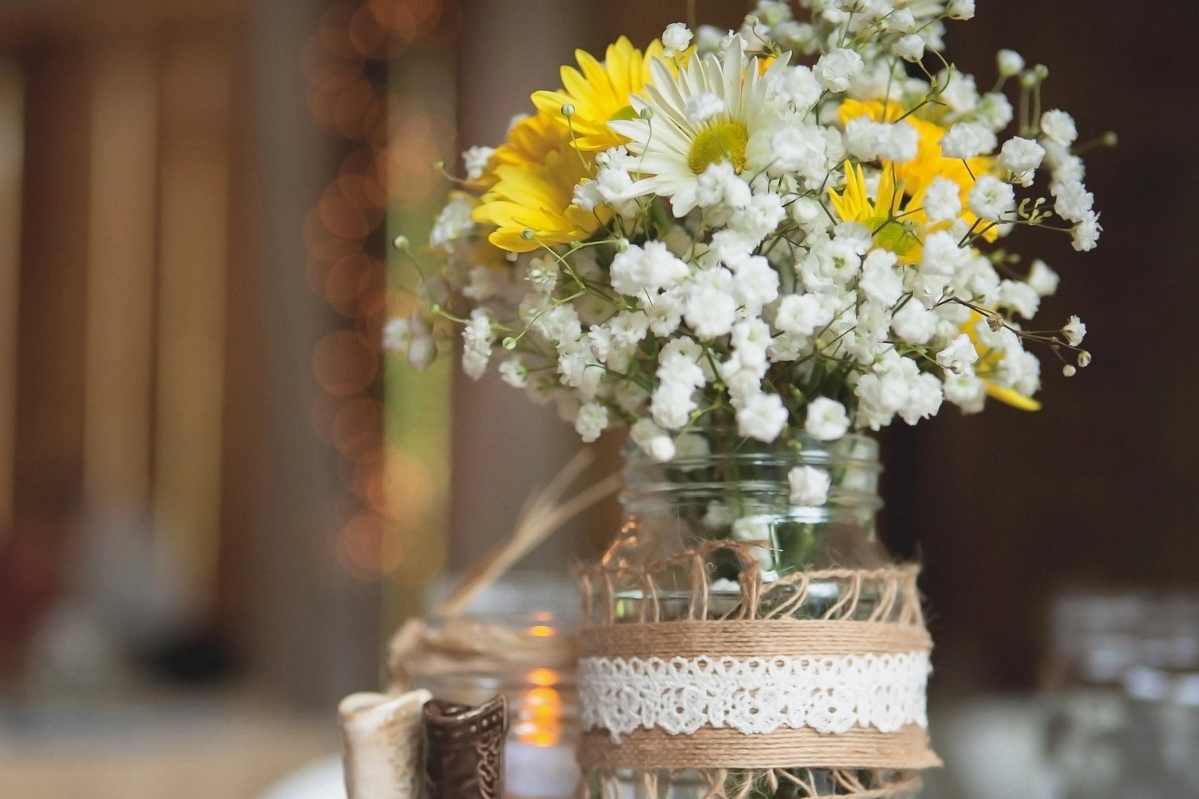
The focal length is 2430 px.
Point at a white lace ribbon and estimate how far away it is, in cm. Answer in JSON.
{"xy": [753, 692], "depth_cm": 64.1}
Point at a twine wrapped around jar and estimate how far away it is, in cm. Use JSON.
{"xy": [756, 684], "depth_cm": 64.0}
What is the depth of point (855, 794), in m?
0.642
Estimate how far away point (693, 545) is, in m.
0.659
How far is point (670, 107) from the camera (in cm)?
63.8
